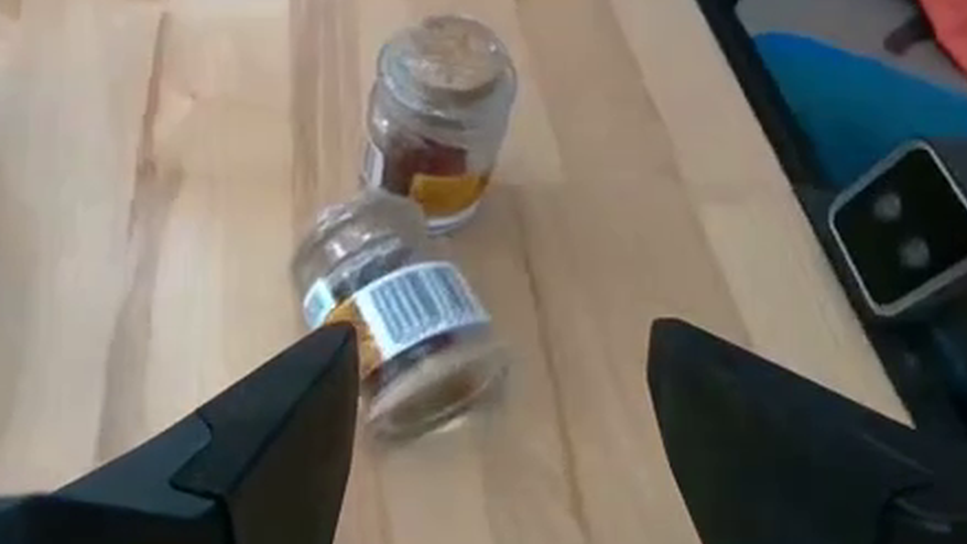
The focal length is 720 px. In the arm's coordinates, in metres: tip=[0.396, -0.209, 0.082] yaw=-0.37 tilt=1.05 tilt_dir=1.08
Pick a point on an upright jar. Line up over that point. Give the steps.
Upright jar: pixel (439, 113)
Spot straight below the gripper: (400, 529)
Gap right in the picture ≈ -0.001 m
Gap up in the picture ≈ 0.092 m
Picture right, in the arm's axes = (cos(yaw), sin(yaw)) = (cos(-0.37), sin(-0.37)) = (0.932, -0.362)
Picture up, in the arm's axes = (-sin(yaw), cos(yaw)) = (0.362, 0.932)
Move = gap right · picture right + gap up · picture up = -0.001 · (0.932, -0.362) + 0.092 · (0.362, 0.932) = (0.032, 0.086) m
Goal = tip + move = (0.396, -0.209) + (0.032, 0.086) = (0.428, -0.123) m
Length of the move = √(0.032² + 0.086²) = 0.092 m
Lined up before the move (within 0.02 m)? 0.092 ≥ 0.02, so no
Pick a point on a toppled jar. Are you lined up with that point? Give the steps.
Toppled jar: pixel (395, 311)
Spot straight below the gripper: (400, 529)
Gap right in the picture ≈ -0.010 m
Gap up in the picture ≈ 0.036 m
Picture right, in the arm's axes = (cos(yaw), sin(yaw)) = (cos(-0.37), sin(-0.37)) = (0.932, -0.362)
Picture up, in the arm's axes = (-sin(yaw), cos(yaw)) = (0.362, 0.932)
Move = gap right · picture right + gap up · picture up = -0.010 · (0.932, -0.362) + 0.036 · (0.362, 0.932) = (0.004, 0.037) m
Goal = tip + move = (0.396, -0.209) + (0.004, 0.037) = (0.400, -0.172) m
Length of the move = √(0.004² + 0.037²) = 0.037 m
Lined up (within 0.02 m)? 0.037 ≥ 0.02, so no
